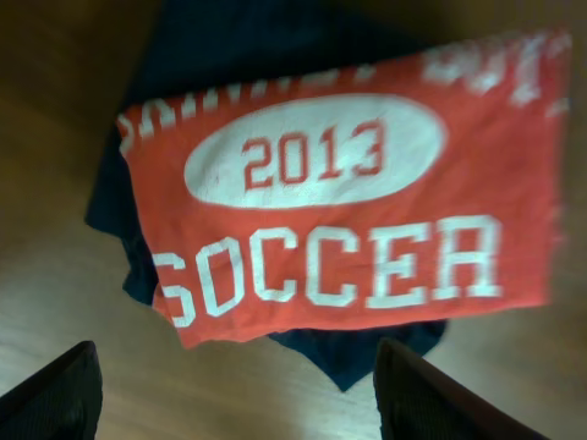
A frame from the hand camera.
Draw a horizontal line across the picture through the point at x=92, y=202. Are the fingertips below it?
yes
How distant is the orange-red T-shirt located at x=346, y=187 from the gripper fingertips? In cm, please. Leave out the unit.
16.4
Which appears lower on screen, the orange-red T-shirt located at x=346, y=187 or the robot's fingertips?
the robot's fingertips
